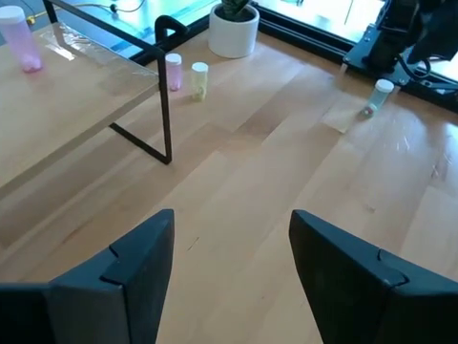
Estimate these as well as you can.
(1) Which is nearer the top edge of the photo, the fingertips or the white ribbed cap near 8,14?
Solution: the white ribbed cap near 8,14
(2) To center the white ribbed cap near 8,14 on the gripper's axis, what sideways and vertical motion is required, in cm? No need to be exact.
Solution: left: 20; up: 10
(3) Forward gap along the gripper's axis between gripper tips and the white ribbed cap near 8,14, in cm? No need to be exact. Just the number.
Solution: 24
